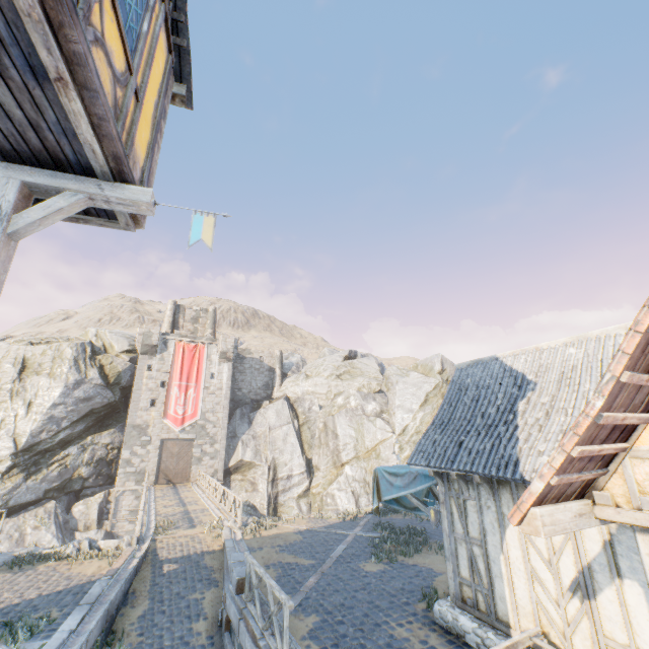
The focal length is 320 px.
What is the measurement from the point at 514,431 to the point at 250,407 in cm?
3392

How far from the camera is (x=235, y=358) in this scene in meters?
39.0

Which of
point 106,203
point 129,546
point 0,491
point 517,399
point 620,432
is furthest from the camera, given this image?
point 0,491

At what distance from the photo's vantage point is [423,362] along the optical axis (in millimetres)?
36188

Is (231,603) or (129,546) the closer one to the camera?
(231,603)

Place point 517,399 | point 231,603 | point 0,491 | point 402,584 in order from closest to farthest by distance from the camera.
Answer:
point 517,399
point 231,603
point 402,584
point 0,491

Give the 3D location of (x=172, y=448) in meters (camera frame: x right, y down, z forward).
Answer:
(-14.48, 11.86, 30.98)

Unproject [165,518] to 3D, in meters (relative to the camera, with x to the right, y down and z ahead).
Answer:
(-8.41, 10.29, 17.20)

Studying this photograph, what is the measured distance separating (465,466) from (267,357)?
34990 millimetres

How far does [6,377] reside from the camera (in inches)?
1126

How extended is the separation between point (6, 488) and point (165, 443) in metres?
11.0

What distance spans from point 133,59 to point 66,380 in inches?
1321

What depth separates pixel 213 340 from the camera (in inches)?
1398

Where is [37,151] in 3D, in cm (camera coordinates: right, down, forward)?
(-292, -176, 330)

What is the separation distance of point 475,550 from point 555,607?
172 cm

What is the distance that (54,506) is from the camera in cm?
2597

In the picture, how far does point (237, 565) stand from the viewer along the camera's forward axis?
382 inches

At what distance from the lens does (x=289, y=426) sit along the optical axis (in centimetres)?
3534

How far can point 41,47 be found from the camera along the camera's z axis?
2381 millimetres

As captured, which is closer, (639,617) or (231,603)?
(639,617)

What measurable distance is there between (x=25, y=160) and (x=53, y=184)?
332mm

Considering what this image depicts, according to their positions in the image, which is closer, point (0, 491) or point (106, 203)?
point (106, 203)

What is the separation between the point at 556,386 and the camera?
7430 millimetres
